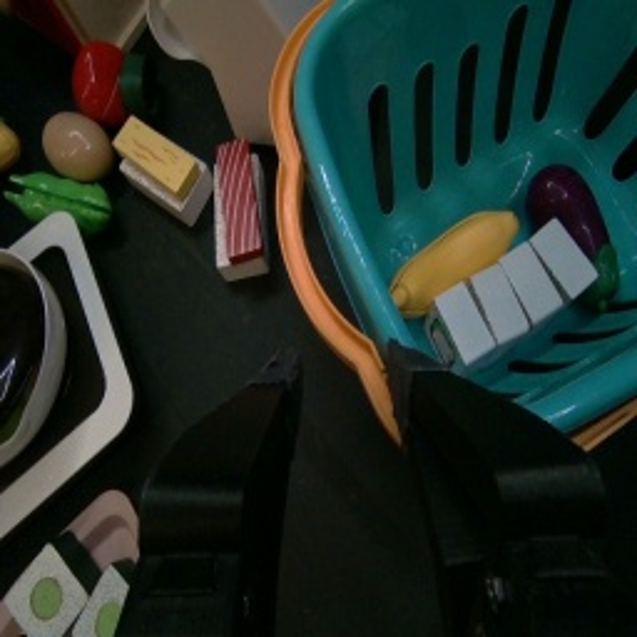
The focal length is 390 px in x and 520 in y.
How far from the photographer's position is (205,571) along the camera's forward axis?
0.071m

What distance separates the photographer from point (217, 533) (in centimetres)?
7.1

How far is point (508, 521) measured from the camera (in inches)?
2.73

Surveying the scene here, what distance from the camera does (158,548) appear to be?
0.235 feet
